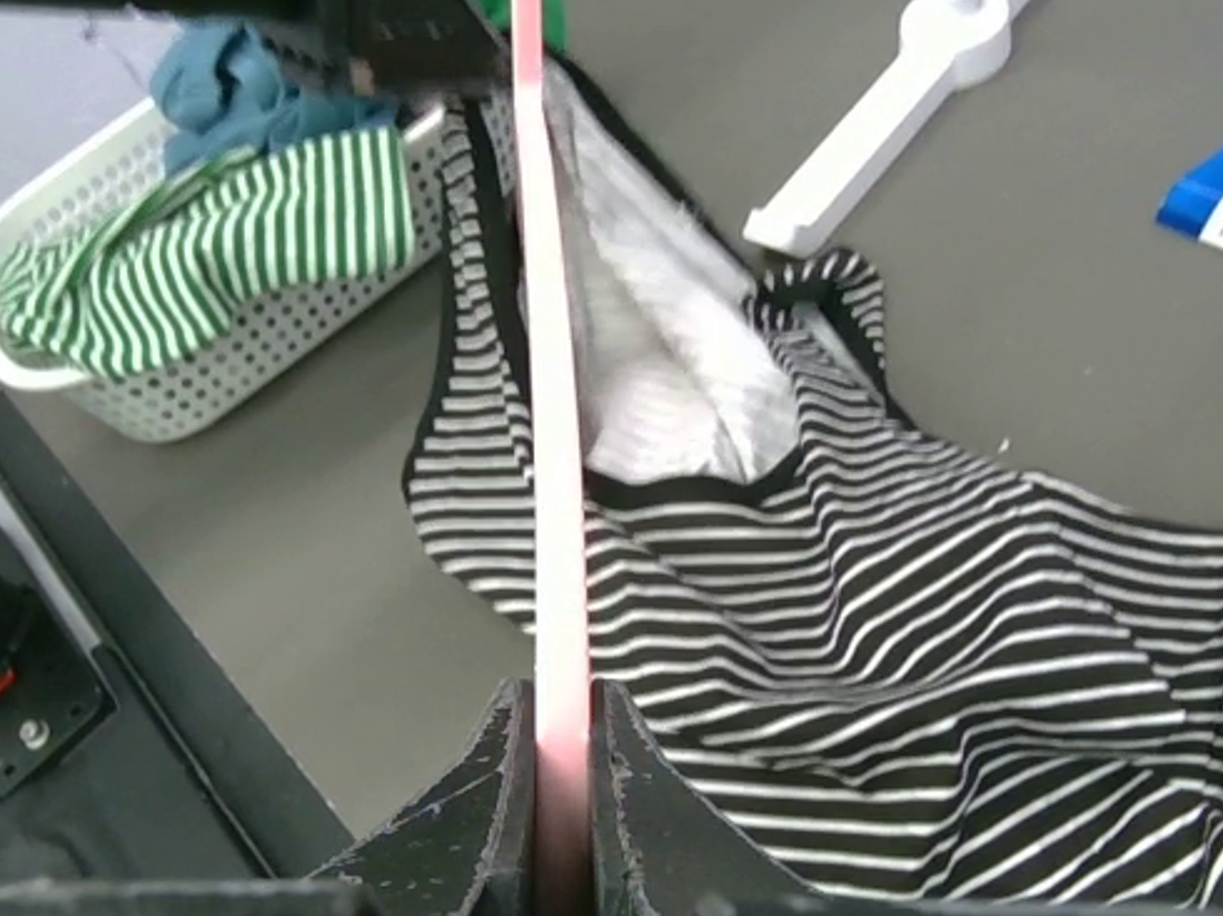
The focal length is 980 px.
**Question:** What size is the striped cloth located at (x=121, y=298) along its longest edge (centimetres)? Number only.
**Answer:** 21.2

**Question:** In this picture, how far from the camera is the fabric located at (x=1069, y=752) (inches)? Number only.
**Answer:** 12.4

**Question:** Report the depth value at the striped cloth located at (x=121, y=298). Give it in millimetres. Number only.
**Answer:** 474

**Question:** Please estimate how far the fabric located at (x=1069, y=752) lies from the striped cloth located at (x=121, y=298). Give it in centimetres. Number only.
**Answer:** 45.8

